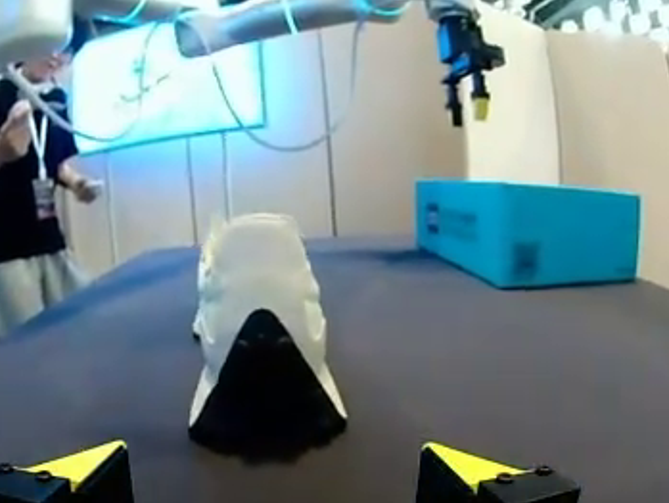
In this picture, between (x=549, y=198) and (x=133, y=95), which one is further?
(x=133, y=95)

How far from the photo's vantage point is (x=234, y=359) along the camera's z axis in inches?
7.24

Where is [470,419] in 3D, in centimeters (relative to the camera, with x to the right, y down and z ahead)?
(8.7, 9.9, 22.4)

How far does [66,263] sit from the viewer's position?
1.056 meters

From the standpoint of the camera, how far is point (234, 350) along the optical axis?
18.3 centimetres

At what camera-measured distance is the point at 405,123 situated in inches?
74.08

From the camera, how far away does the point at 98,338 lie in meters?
0.362

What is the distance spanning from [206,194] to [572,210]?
1.803 metres

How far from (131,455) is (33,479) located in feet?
0.476

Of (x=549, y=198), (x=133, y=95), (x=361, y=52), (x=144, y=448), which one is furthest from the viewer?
(x=361, y=52)

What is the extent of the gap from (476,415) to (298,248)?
0.492ft

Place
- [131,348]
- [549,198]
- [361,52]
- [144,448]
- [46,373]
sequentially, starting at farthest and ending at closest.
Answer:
[361,52] → [549,198] → [131,348] → [46,373] → [144,448]

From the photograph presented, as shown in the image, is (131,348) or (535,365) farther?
(131,348)

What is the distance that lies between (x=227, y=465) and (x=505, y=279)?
0.443m

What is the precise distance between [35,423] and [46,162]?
1.162m

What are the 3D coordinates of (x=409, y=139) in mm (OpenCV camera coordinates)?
(370, -546, 1893)

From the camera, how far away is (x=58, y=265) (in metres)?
1.030

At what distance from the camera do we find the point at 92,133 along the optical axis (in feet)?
5.745

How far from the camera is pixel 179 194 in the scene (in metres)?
1.957

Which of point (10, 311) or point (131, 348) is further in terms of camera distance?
point (10, 311)

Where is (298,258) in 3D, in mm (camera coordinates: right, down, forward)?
(-19, 3, 208)

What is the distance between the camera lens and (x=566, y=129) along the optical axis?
2.000m

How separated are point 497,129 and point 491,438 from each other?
1.909m
